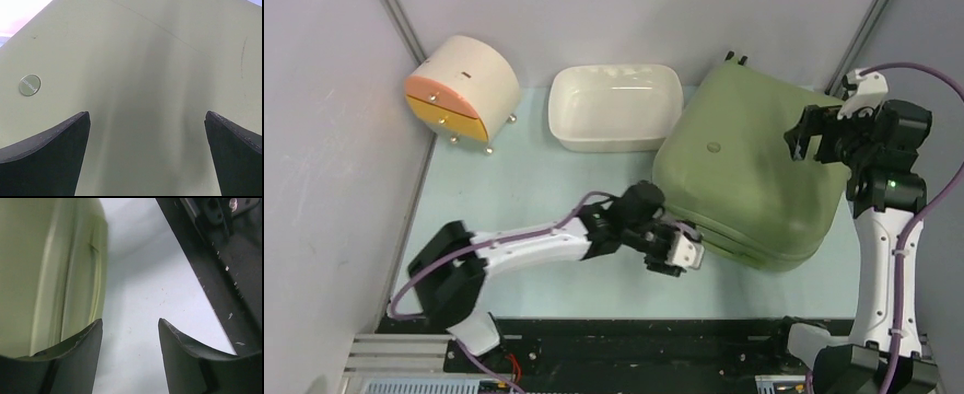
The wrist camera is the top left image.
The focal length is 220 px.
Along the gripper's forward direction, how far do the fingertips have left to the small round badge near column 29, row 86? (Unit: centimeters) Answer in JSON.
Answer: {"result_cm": 8.4}
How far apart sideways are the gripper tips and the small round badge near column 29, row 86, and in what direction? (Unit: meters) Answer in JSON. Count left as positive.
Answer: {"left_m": 0.141}
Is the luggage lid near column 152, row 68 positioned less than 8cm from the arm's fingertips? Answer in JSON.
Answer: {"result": false}
